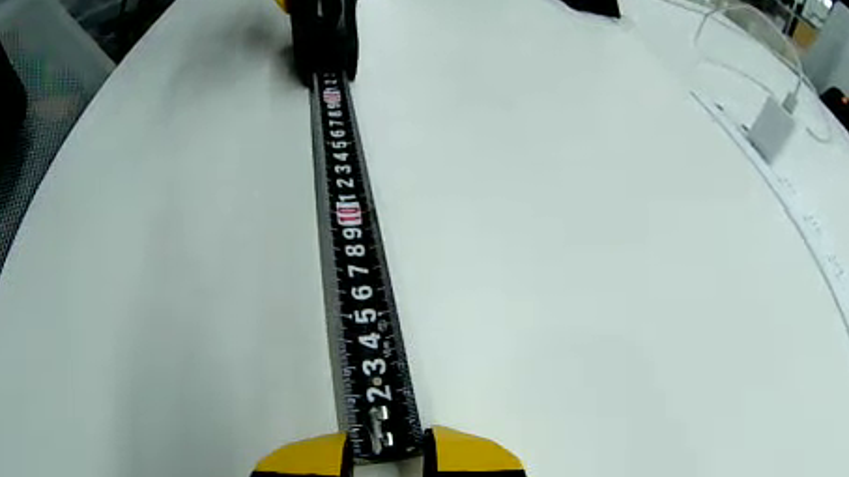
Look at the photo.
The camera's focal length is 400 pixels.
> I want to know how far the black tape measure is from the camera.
The depth is 11.5 cm.
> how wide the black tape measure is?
I'd put it at 2.5 cm.
